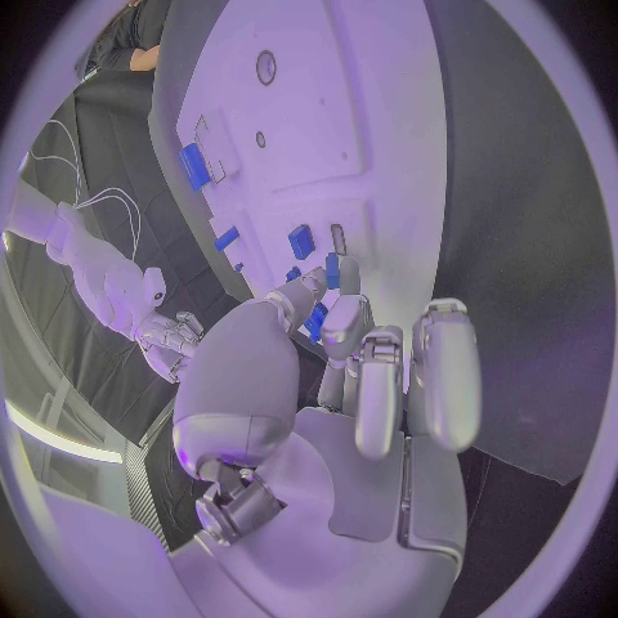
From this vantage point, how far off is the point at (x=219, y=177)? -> 17.1 cm or so.
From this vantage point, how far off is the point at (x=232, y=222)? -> 24.1 cm or so.
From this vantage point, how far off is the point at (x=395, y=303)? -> 14.7 cm or so.
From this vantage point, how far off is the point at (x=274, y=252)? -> 23.2 cm or so.
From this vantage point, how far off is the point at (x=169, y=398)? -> 91.9 cm or so.
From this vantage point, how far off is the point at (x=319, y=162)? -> 10.5 cm or so.
